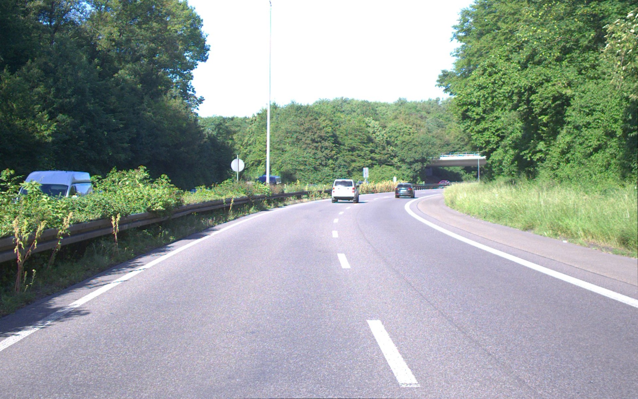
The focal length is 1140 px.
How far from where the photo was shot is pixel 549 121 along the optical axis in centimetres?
5892

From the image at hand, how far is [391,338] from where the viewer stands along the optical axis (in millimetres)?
11440

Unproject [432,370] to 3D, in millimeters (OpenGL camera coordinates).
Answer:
(970, -1455, -9547)

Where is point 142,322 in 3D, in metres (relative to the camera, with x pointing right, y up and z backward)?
(-1.90, -1.38, -12.44)

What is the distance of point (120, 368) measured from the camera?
30.7 ft

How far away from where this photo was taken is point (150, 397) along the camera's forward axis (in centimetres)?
815

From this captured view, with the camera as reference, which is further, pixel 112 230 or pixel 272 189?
pixel 272 189

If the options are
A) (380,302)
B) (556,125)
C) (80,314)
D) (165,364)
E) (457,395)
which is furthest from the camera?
(556,125)

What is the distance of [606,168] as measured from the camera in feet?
154

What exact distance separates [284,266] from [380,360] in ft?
34.9

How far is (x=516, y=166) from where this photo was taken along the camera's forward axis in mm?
74964

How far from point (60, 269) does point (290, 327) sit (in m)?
5.42

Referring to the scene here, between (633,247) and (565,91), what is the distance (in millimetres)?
27698

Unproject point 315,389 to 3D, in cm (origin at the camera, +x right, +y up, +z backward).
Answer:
(-1, -145, -855)

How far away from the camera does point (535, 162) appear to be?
66720 mm

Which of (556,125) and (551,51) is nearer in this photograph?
(551,51)

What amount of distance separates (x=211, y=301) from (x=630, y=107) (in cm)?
3234

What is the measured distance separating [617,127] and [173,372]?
3850 centimetres

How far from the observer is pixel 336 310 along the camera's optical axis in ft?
45.5

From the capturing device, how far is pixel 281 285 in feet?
56.5

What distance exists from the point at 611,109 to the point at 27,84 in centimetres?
4125

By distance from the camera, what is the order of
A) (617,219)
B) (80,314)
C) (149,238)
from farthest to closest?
(617,219) > (149,238) > (80,314)

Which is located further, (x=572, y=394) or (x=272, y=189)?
(x=272, y=189)
